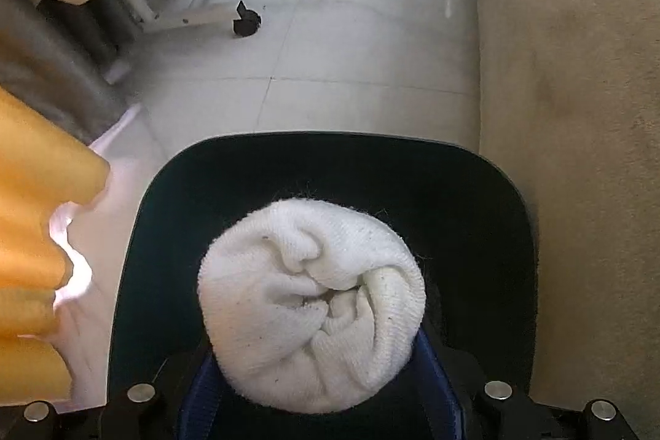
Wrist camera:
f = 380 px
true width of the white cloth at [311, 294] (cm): 6
